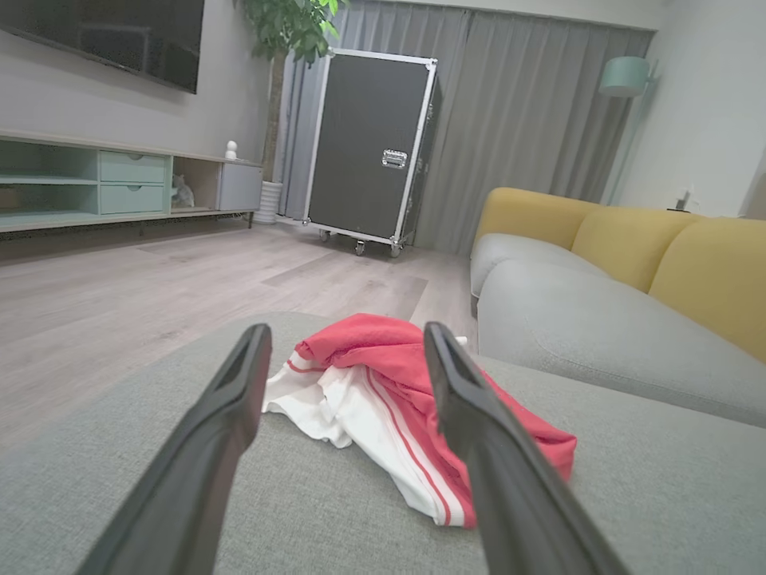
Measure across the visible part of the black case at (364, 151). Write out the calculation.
True span: about 70.9 cm
Endpoints: (315, 143), (417, 160)
Span in the image = sqrt((417 - 315)^2 + (160 - 143)^2) = 103 px
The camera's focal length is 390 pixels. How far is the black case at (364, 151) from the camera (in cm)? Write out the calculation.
Depth = focal length * true span / span in the image = 390 * 70.9 / 103 = 268.5 cm
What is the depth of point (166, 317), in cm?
130.4
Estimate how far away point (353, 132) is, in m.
2.596
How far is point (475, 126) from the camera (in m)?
3.396
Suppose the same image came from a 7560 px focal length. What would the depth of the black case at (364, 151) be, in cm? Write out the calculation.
Depth = focal length * true span / span in the image = 7560 * 70.9 / 103 = 5203.9 cm
